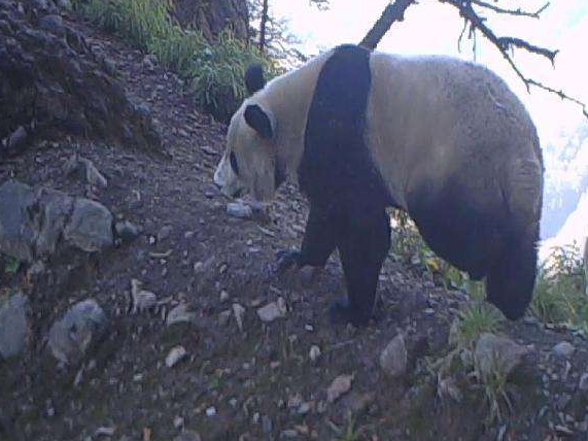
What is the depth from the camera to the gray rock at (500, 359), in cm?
382.4
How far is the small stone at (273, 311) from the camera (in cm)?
448.0
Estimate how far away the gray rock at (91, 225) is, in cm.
507.4
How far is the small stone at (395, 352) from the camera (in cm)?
400.8
